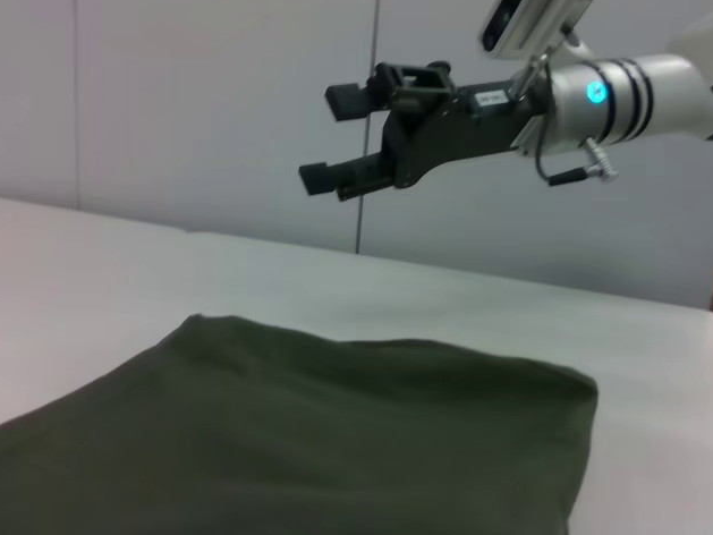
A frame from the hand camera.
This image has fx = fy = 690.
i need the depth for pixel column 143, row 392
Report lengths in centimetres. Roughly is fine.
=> 38 cm
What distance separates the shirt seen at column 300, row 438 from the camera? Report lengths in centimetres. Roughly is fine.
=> 35 cm
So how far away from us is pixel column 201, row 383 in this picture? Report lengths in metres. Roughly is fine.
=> 0.39 m
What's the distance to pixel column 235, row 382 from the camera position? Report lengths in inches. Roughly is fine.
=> 16 in
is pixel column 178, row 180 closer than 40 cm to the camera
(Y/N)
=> N
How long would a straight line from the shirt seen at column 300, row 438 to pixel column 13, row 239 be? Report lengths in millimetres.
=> 540 mm
